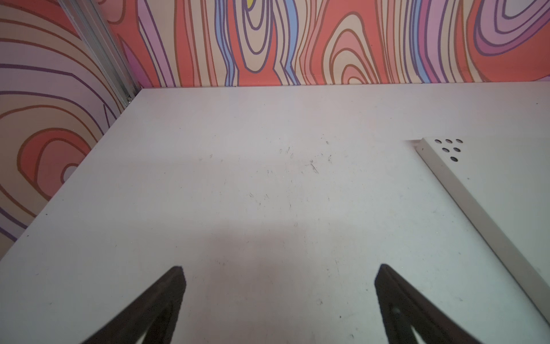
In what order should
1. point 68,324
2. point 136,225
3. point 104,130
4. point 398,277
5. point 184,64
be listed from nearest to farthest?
point 398,277
point 68,324
point 136,225
point 104,130
point 184,64

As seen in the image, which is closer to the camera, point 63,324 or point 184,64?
point 63,324

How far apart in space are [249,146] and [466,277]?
256 mm

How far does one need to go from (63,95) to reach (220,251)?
0.324 m

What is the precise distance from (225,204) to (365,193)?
159mm

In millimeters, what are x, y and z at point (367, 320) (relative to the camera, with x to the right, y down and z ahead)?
(69, 107, 146)

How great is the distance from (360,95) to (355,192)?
22.1cm

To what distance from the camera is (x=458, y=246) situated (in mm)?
181

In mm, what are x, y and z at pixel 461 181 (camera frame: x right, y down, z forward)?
(201, 13, 208)

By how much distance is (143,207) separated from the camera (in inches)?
8.24

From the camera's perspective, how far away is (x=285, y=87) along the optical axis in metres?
0.383

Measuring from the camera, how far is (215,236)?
189 mm

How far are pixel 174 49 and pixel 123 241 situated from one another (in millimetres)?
344

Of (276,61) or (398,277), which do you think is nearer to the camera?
(398,277)

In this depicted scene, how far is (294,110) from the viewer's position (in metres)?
0.329

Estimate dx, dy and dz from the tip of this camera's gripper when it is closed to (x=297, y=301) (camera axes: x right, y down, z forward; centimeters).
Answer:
(1.8, 4.8, 6.0)

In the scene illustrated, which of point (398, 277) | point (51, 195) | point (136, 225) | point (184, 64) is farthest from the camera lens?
point (184, 64)

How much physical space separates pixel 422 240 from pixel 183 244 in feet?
0.753

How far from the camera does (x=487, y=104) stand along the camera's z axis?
0.339 meters

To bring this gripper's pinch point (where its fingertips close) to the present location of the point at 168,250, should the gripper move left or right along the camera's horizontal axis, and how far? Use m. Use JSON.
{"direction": "left", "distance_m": 0.101}

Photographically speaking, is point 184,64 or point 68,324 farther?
point 184,64

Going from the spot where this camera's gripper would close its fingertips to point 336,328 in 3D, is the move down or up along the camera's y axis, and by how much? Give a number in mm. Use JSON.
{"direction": "down", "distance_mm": 60}

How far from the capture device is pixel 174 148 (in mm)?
270

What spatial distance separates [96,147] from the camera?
27.5 cm

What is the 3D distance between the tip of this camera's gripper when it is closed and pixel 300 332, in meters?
0.080

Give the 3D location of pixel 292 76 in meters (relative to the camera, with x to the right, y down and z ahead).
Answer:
(0.033, -0.187, 0.413)

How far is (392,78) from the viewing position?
1.385 ft
